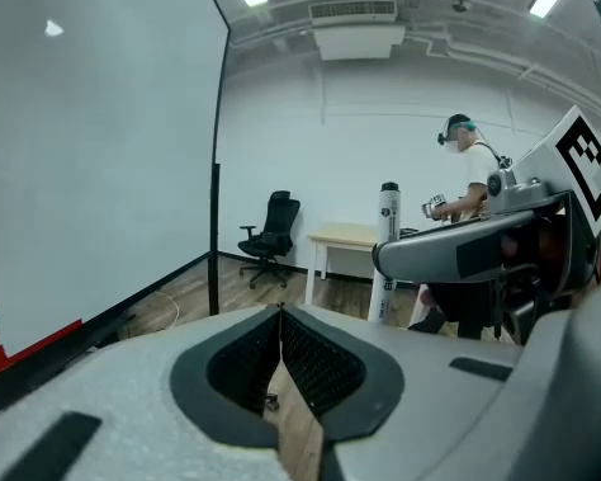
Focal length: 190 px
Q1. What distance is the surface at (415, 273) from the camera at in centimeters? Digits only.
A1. 11.2

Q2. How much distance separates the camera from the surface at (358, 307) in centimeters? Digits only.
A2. 193.1

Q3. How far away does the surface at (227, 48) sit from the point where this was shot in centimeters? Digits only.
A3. 47.3

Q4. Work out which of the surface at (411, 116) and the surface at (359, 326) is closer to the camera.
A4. surface at (359, 326)

